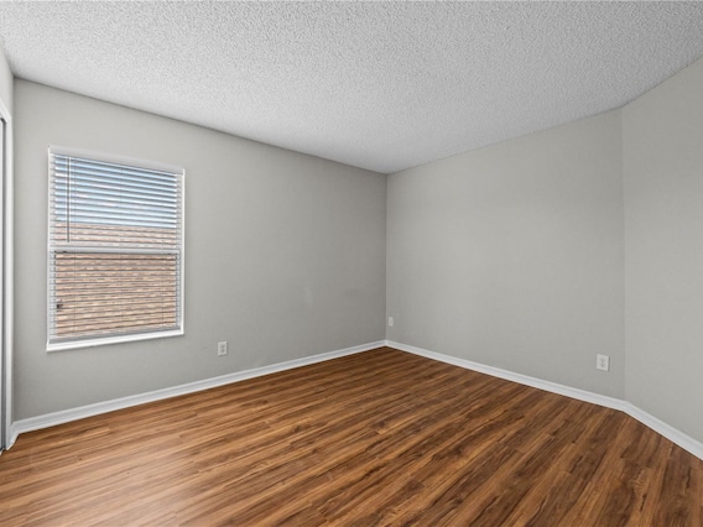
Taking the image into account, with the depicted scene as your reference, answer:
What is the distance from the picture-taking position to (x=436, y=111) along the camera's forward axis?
295 centimetres

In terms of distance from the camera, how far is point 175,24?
6.19ft

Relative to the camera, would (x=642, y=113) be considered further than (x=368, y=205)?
No

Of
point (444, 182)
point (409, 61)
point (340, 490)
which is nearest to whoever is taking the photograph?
point (340, 490)

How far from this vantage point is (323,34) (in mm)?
1961

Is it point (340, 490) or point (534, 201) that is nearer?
point (340, 490)

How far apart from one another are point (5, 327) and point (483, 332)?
4047mm

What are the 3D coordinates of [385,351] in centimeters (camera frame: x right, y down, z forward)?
(47, 121, 464)

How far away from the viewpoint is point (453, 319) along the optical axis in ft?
13.5

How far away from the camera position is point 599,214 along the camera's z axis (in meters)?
2.93

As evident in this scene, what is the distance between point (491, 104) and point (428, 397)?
259cm

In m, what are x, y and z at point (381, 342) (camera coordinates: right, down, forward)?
(0.44, 1.14, 4.94)

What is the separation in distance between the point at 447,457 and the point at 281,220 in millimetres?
2805

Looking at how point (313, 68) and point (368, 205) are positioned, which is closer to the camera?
point (313, 68)

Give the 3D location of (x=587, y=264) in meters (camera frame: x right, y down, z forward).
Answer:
(2.11, 0.00, 3.01)

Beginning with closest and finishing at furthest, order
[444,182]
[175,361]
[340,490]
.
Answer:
[340,490], [175,361], [444,182]

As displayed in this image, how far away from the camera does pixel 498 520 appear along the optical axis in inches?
63.3

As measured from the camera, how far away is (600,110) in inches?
113

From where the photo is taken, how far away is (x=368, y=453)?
2.17 meters

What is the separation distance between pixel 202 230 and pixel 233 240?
0.32 metres

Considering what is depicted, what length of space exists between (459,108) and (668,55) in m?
1.32

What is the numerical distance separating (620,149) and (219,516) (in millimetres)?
3791

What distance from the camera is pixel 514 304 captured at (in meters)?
3.54
